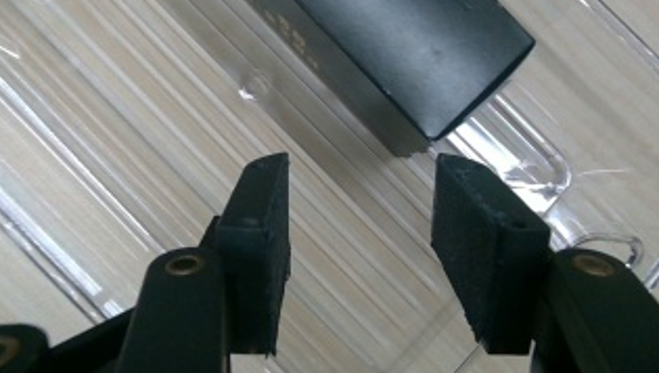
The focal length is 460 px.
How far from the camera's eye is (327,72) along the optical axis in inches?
6.80

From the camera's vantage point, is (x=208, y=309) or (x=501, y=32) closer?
(x=208, y=309)

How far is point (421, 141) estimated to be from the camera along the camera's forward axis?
0.475ft

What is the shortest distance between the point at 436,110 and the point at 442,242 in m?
0.06

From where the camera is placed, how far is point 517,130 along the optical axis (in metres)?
0.20

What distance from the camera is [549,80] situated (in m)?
0.20

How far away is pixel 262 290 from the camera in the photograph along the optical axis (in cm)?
7.5

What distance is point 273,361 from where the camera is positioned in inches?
7.44

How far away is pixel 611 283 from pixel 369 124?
0.13 meters

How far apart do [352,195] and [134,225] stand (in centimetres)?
9.0

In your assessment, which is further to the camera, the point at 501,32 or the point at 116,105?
the point at 116,105

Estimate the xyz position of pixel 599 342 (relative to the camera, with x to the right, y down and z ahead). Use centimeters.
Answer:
(3.2, 1.9, 5.5)

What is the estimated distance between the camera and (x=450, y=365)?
19.5cm

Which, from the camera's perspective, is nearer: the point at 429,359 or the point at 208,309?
the point at 208,309

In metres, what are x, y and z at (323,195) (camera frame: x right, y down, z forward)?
(-0.003, 0.004, 0.193)

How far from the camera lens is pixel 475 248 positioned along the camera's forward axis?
82mm

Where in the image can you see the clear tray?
(93, 86)
